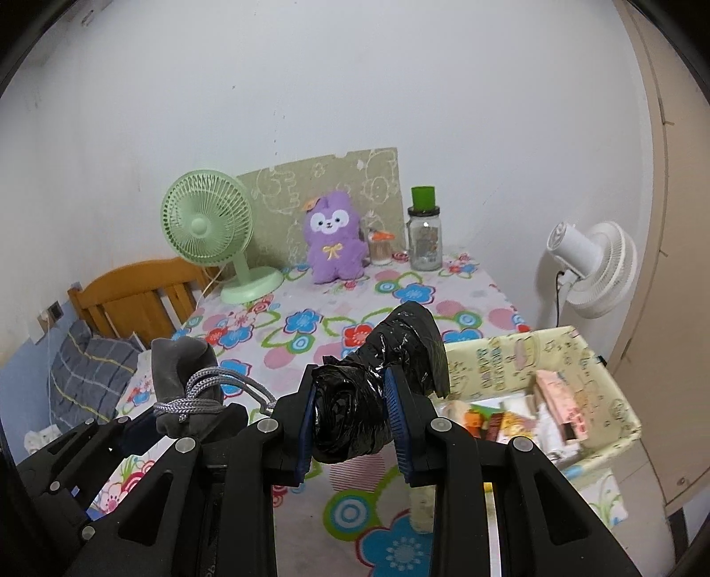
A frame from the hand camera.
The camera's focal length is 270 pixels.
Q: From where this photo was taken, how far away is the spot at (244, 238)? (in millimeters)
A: 528 mm, roughly.
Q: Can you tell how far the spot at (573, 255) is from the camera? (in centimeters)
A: 52.8 cm or so.
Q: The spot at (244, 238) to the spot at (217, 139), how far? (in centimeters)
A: ~34.2 cm
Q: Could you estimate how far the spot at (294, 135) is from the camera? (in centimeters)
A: That's 58.3 cm.
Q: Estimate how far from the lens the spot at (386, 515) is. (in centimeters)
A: It's roughly 19.7 cm from the lens.
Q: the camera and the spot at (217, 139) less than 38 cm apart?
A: No
